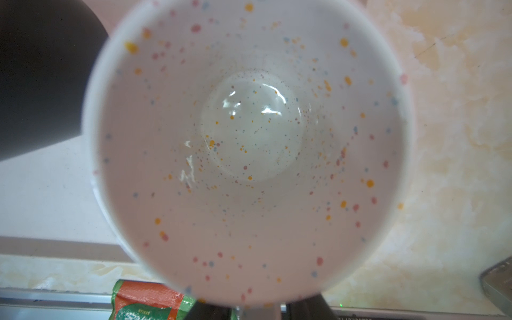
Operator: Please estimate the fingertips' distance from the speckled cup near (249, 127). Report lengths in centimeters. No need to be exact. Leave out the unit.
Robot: 8
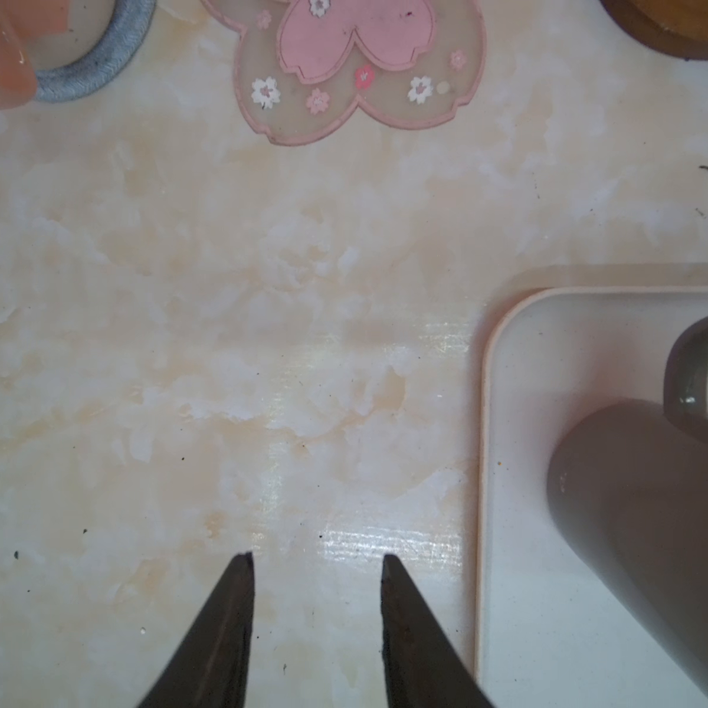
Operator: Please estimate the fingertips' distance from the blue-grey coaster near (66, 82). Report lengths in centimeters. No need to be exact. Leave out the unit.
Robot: 24
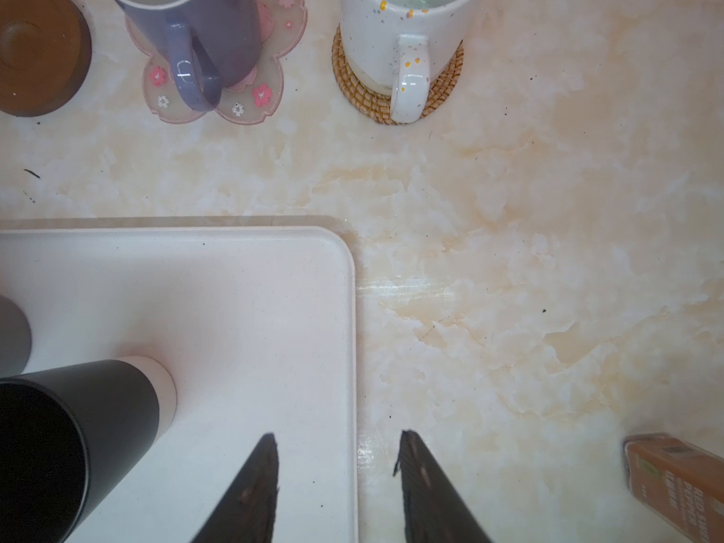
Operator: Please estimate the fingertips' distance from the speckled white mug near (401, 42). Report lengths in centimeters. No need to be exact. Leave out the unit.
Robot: 20
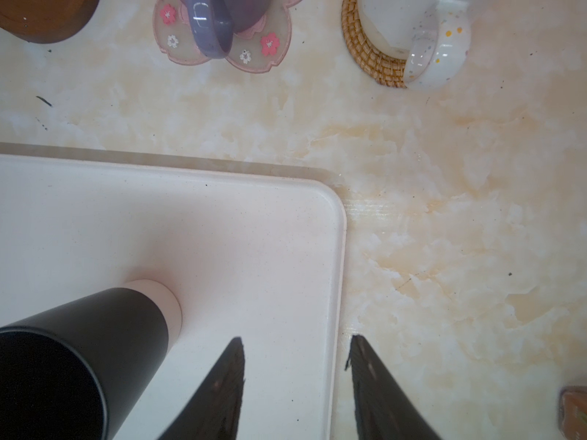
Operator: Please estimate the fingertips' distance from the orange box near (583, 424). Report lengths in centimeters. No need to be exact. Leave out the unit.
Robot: 29
